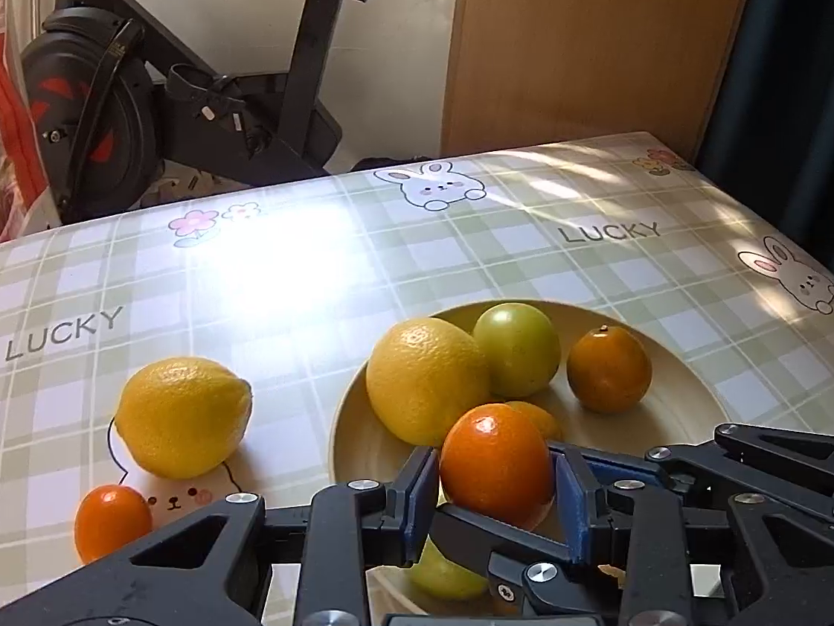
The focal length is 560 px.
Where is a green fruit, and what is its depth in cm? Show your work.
Location: (515, 335)
Edges: (504, 303), (535, 392)
Apparent span = √((535 - 504)² + (392 - 303)²) = 94 px
Actual span ≈ 4.6 cm
Distance = focal length · actual span / apparent span = 560 · 4.6 / 94 = 27.4 cm
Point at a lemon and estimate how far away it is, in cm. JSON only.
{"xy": [184, 409], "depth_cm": 20.4}
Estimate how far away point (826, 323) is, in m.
0.375
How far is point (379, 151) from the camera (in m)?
1.280
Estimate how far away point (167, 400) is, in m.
0.201
